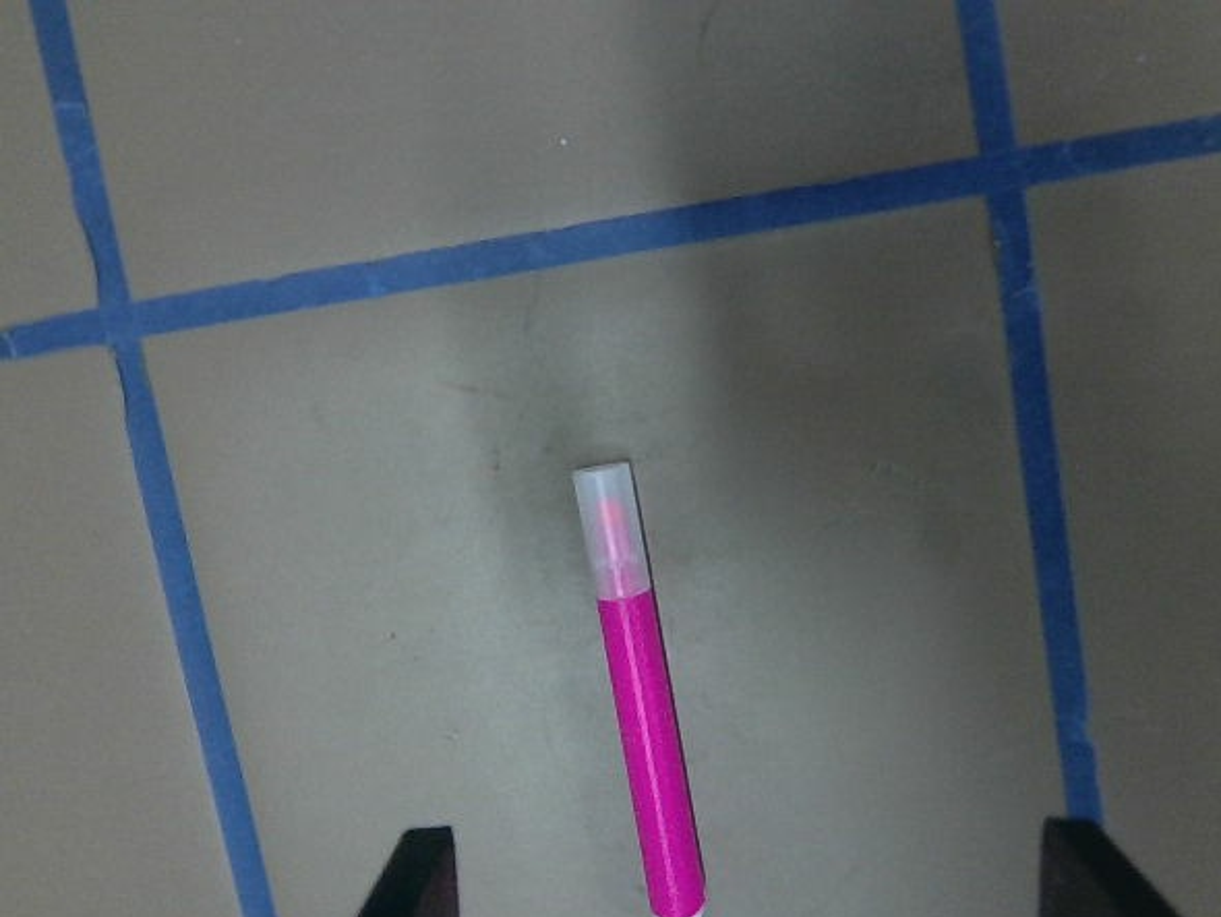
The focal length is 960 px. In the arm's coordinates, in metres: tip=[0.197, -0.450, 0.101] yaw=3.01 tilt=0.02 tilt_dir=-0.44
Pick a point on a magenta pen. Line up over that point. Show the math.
Magenta pen: at (605, 487)
Where the gripper would land: (720, 661)
Offset right in the image ≈ -0.030 m
Offset up in the image ≈ 0.051 m
Image right, in the arm's axes = (cos(yaw), sin(yaw)) = (cos(3.01), sin(3.01)) = (-0.991, 0.131)
Image up, in the arm's axes = (-sin(yaw), cos(yaw)) = (-0.131, -0.991)
Move = offset right * image right + offset up * image up = -0.030 * (-0.991, 0.131) + 0.051 * (-0.131, -0.991) = (0.023, -0.054) m
New position = tip + move = (0.197, -0.450) + (0.023, -0.054) = (0.220, -0.504) m
Length of the move = sqrt(0.023^2 + (-0.054)^2) = 0.059 m
Lined up already (within 0.02 m)? 0.059 >= 0.02, so no
